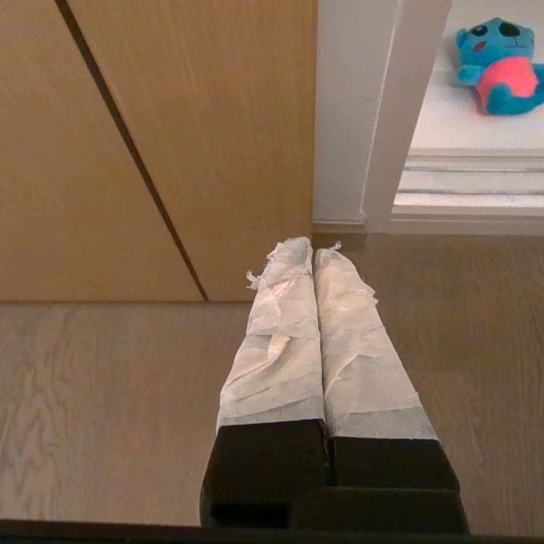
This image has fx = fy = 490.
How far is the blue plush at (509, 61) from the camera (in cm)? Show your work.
True size ≈ 11.2 cm
Edges: (470, 85), (534, 47)
Size in the image = √((534 − 470)² + (85 − 47)²) = 74 px
Depth = focal length × true size / size in the image = 490 × 11.2 / 74 = 74.2 cm
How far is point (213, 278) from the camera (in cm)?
68.6
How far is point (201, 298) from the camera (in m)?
0.759
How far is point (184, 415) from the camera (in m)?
0.717
